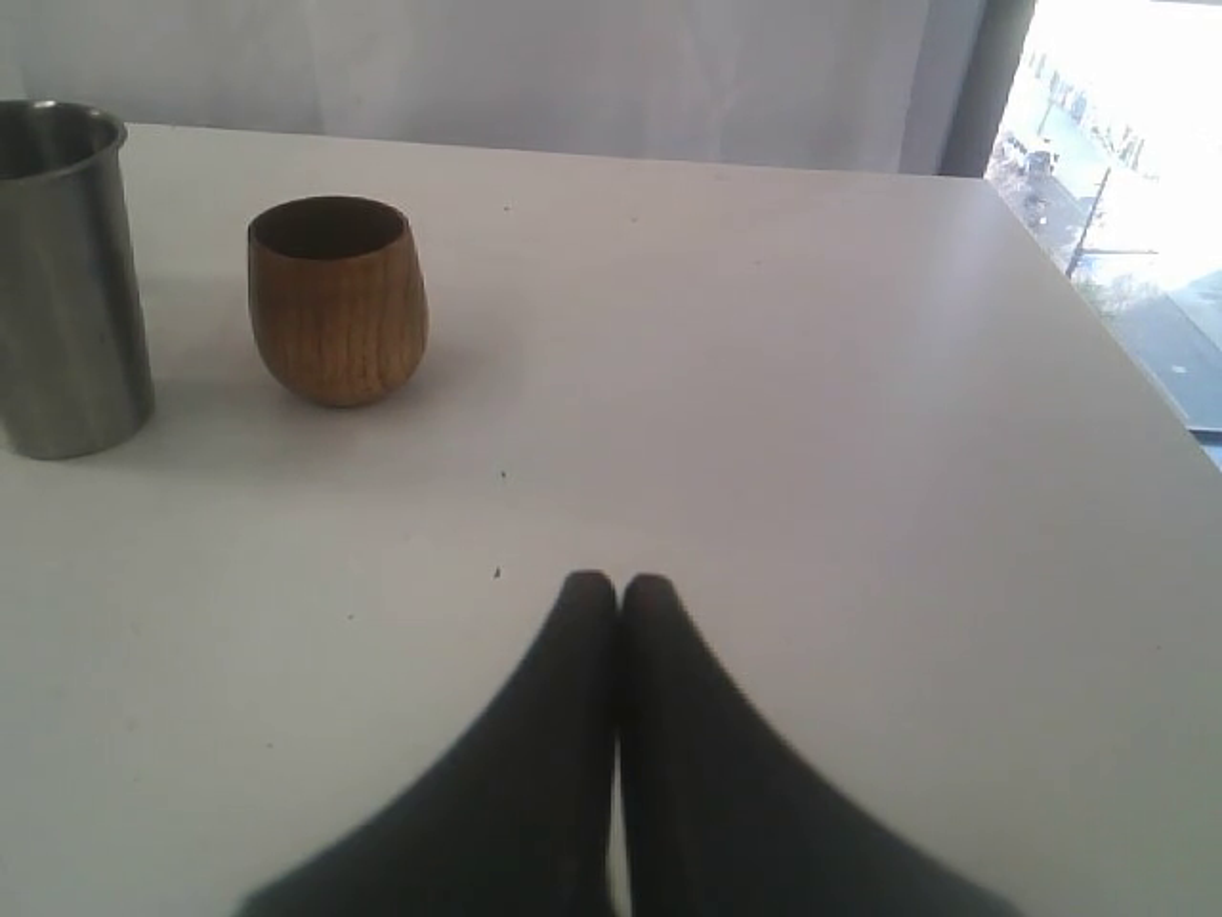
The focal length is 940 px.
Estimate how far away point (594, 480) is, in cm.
42.1
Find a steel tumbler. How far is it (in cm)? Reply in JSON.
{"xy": [67, 277], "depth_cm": 36.2}
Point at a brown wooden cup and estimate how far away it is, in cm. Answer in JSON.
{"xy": [335, 300], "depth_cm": 41.7}
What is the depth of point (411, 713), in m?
0.32
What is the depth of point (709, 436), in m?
0.46
